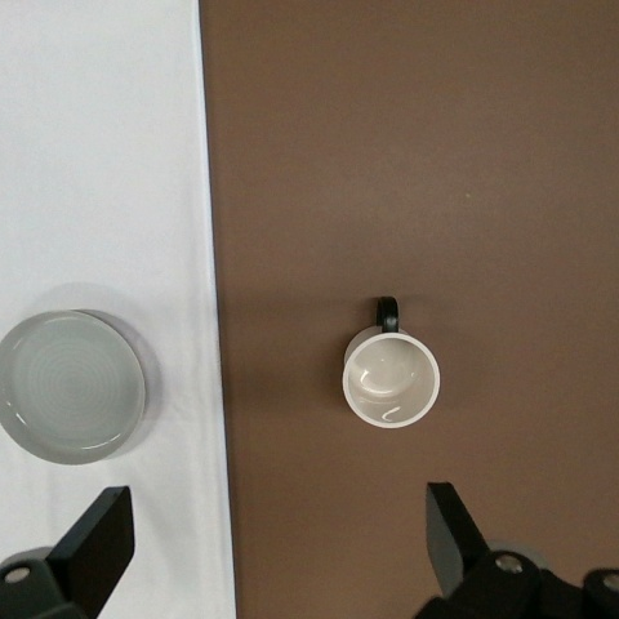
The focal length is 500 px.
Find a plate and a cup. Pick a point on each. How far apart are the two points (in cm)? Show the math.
Plate: at (67, 386), depth: about 58.6 cm
Cup: at (391, 370), depth: about 56.8 cm
Gap in the image plane: about 37.9 cm
Depth gap = 58.6 - 56.8 = 1.8 cm
Straight-line distance = sqrt(gap in the image plane^2 + depth gap^2) = sqrt(37.9^2 + 1.8^2) = 37.9 cm
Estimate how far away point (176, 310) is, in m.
0.57
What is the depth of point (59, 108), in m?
0.55
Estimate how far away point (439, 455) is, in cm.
58.4
